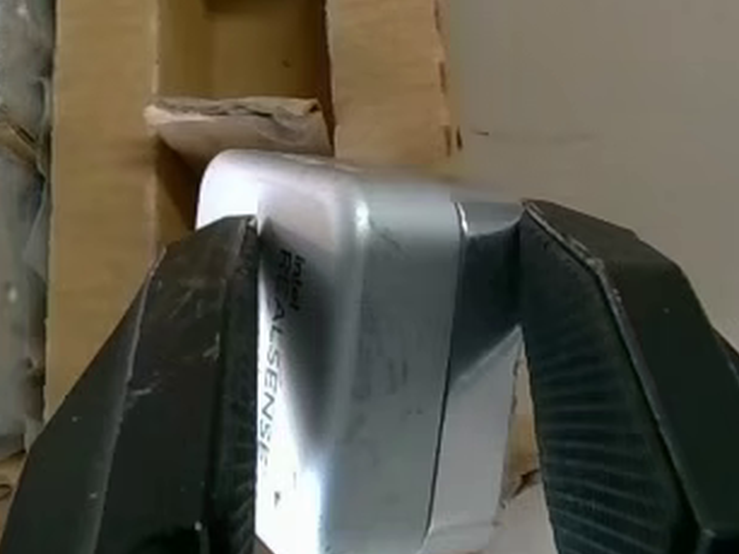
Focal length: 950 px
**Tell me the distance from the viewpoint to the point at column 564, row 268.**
87 millimeters

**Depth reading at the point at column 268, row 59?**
164 millimeters

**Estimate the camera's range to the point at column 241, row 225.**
102 millimeters

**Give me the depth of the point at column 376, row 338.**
96 millimeters

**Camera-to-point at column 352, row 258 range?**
94 millimeters

